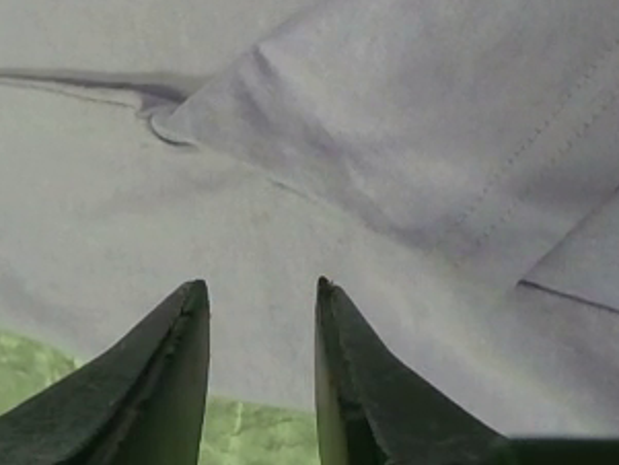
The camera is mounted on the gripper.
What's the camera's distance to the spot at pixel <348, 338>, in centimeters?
That's 11.3cm.

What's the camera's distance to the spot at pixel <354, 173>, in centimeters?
That's 20.5cm.

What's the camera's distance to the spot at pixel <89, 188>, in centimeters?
That's 25.8cm.

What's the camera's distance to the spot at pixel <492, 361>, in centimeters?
That's 20.8cm.

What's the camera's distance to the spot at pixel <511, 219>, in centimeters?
That's 19.0cm.

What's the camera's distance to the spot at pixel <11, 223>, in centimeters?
That's 28.6cm.

